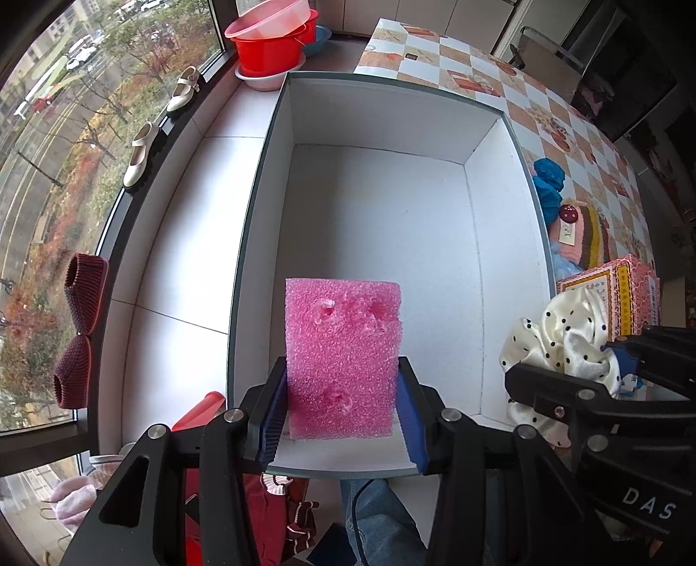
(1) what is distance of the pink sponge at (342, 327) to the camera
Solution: Looks like 10.0 cm.
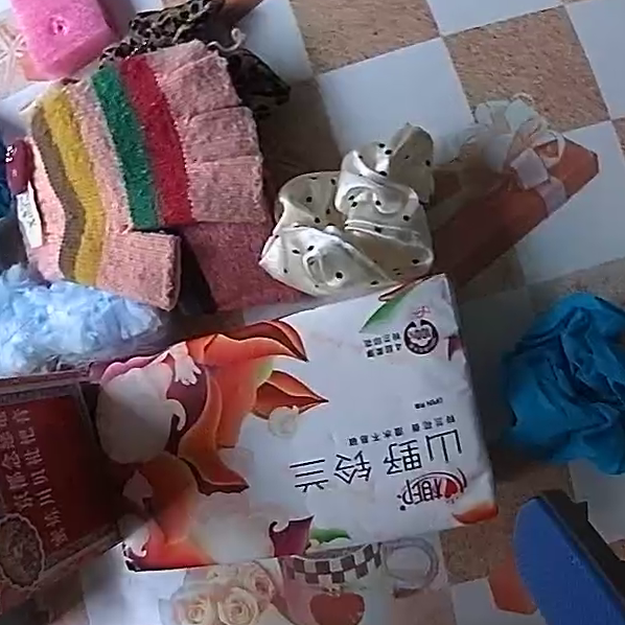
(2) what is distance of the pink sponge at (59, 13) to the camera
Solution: Looks like 32.0 cm.
